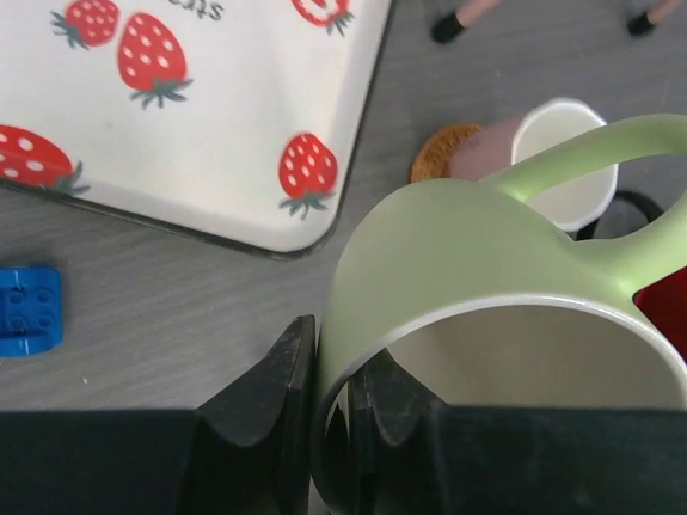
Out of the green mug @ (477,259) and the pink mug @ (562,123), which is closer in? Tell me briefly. The green mug, I think.
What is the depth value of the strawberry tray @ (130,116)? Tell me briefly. Its depth is about 0.358 metres.
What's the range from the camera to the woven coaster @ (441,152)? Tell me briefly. Looks like 0.430 metres.
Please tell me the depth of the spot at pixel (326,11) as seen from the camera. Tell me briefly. It's roughly 0.397 metres from the lens.
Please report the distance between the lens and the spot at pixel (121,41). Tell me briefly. I'd say 0.355 metres.
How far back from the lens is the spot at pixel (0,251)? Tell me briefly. The spot at pixel (0,251) sits about 0.338 metres away.
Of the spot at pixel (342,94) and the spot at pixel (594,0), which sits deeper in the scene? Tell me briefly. Looks like the spot at pixel (594,0).
